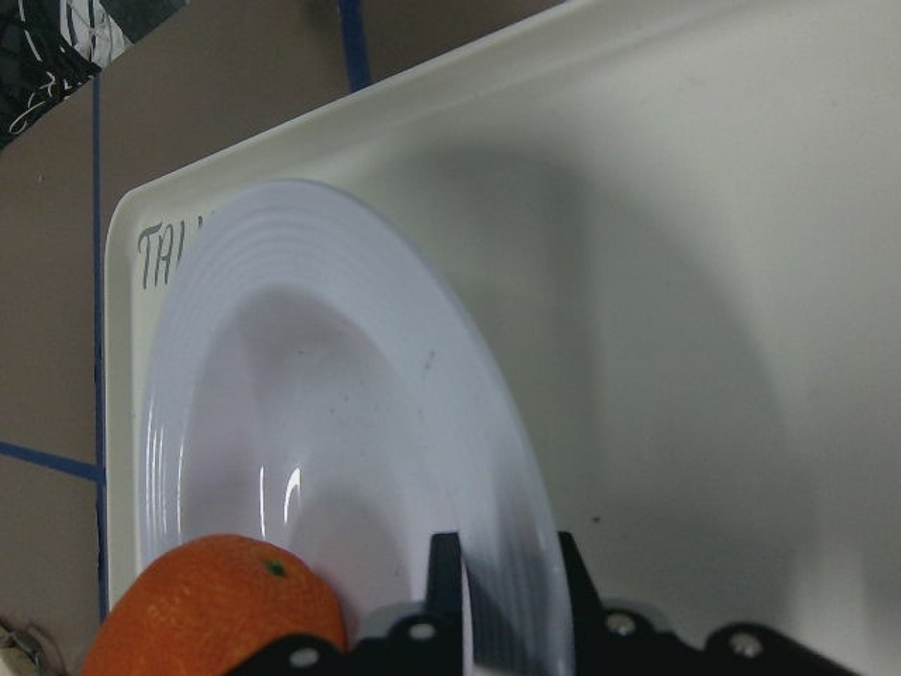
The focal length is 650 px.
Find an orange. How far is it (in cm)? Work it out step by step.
Pixel: (223, 595)
Edges: (116, 605), (338, 605)
Apparent span = 338 − 116 = 222 px
Actual span ≈ 6.1 cm
Distance = focal length × actual span / apparent span = 650 × 6.1 / 222 = 17.9 cm
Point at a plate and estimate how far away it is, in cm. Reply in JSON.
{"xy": [330, 411], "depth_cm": 21.2}
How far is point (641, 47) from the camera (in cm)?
16.0
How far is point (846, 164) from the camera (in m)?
0.13
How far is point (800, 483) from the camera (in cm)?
13.6
